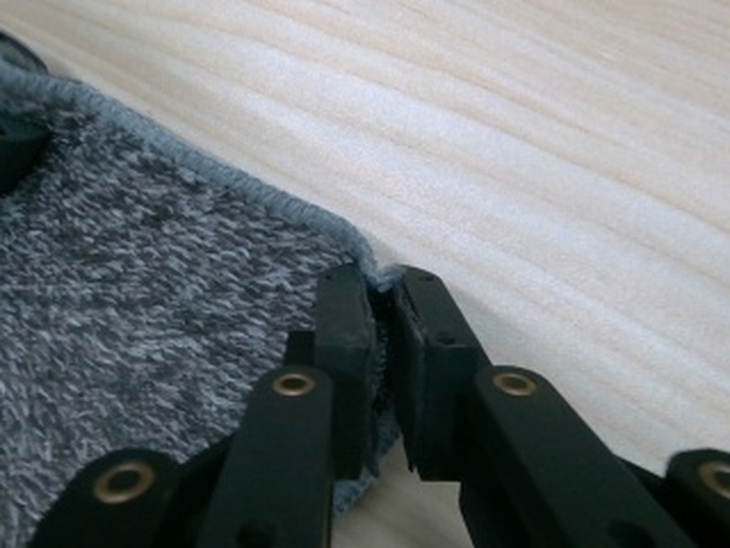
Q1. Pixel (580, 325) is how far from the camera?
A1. ~11.6 centimetres

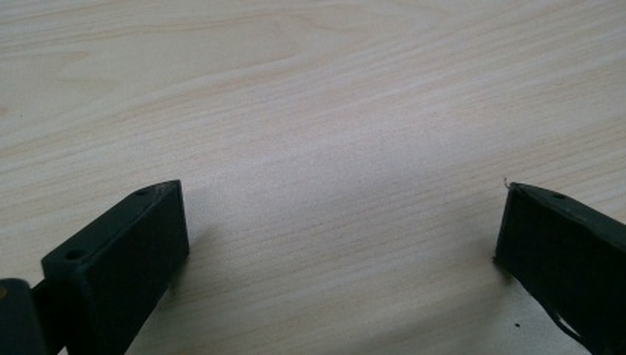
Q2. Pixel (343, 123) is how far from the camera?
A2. ~12.0 centimetres

